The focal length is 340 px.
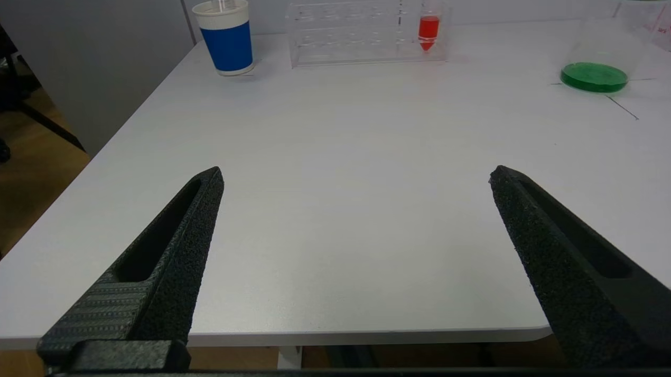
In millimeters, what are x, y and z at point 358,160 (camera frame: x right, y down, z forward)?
(23, -29, 346)

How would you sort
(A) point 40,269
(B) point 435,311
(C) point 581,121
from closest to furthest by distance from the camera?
(B) point 435,311, (A) point 40,269, (C) point 581,121

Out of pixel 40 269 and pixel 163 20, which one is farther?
pixel 163 20

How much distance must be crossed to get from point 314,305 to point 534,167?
9.75 inches

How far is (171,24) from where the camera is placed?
69.8 centimetres

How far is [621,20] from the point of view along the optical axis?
40.4 centimetres

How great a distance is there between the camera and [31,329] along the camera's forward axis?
8.91 inches

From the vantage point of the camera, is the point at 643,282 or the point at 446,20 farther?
the point at 446,20

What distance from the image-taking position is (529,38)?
58.4 cm

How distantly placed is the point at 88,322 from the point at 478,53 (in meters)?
0.602

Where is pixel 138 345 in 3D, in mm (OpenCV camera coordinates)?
(-35, 28, 59)

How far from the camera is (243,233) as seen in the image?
28.1 cm

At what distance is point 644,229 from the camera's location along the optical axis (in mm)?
264

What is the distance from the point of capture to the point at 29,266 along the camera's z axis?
266 mm

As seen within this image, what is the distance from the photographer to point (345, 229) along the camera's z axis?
0.278 metres

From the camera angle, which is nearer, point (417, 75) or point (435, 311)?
point (435, 311)

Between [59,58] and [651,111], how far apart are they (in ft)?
3.585

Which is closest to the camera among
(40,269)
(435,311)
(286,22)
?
(435,311)

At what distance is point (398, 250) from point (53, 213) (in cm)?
31.5

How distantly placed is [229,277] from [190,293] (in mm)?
167

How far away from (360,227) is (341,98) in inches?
8.93

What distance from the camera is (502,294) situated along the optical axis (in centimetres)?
22.9

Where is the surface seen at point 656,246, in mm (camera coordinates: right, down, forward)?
(238, 43, 253)
